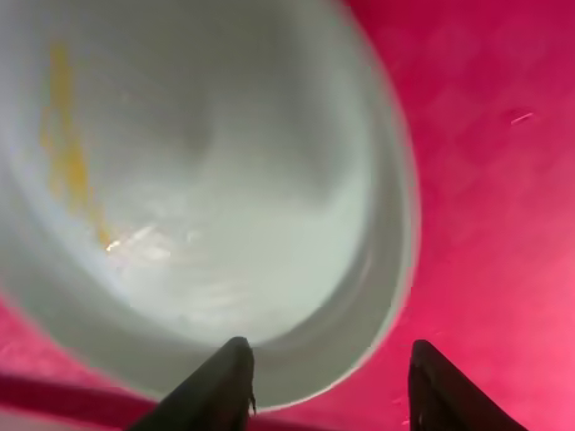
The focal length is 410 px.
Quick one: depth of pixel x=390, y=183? 0.125 m.
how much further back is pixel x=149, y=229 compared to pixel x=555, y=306 0.038 m.
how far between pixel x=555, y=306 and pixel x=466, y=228 0.040 m.
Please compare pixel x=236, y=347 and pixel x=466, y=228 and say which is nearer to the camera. Pixel x=236, y=347.
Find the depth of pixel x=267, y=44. 0.117 m.
